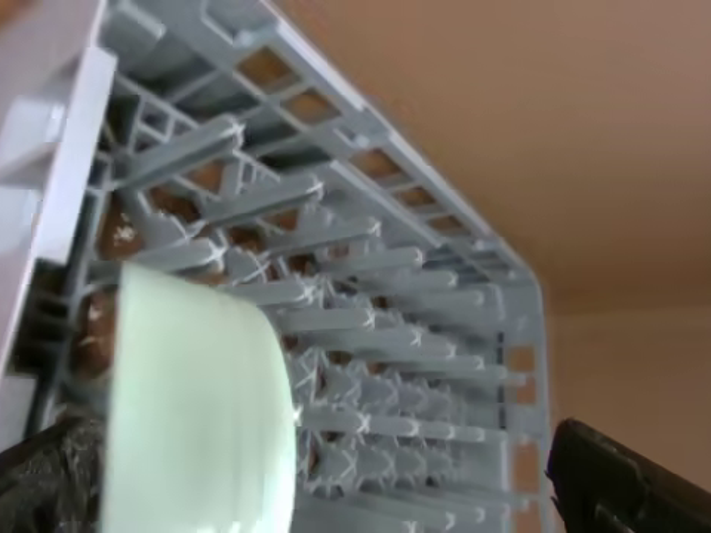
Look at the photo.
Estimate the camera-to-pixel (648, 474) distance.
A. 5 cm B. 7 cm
B. 7 cm
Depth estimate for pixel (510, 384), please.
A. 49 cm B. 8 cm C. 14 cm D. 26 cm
A. 49 cm
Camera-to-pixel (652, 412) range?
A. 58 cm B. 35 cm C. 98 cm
A. 58 cm
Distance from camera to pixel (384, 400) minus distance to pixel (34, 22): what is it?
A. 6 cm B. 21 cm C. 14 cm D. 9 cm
B. 21 cm
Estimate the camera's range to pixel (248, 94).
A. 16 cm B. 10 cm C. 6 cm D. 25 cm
D. 25 cm
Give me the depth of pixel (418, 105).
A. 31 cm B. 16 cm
A. 31 cm
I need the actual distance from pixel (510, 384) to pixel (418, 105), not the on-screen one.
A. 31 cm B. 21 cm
A. 31 cm
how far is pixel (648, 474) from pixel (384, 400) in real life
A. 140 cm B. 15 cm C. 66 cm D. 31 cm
D. 31 cm
